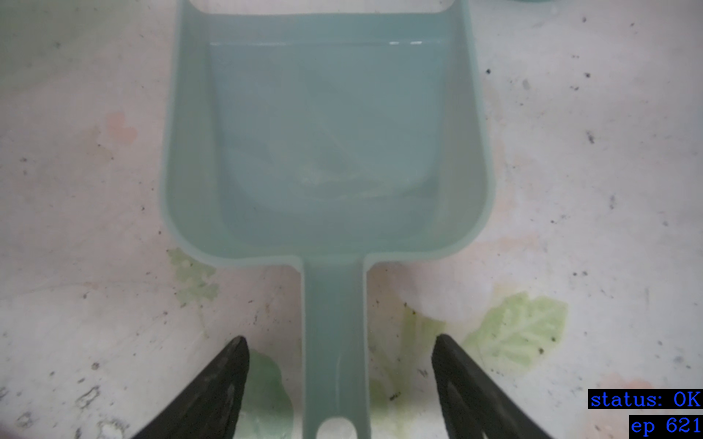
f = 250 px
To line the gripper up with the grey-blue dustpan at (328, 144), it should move 1 cm left and 6 cm up.
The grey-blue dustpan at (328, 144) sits 11 cm from the camera.
